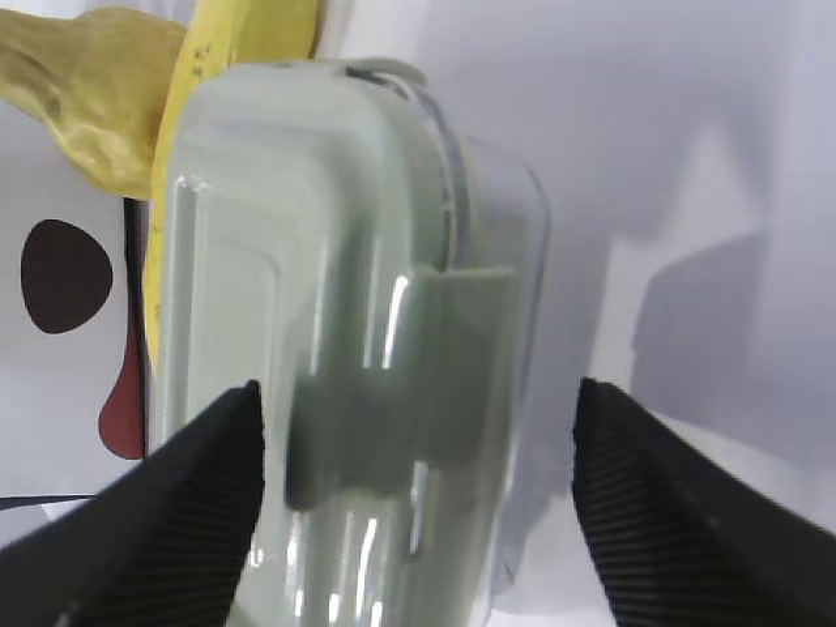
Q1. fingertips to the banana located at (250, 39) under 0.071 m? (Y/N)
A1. N

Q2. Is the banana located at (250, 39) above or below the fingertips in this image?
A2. above

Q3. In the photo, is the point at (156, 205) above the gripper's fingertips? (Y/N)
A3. Y

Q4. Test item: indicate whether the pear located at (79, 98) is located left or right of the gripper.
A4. left

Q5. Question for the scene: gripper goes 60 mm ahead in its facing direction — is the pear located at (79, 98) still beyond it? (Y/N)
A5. Y

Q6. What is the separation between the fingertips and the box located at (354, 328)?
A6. approx. 2.4 cm

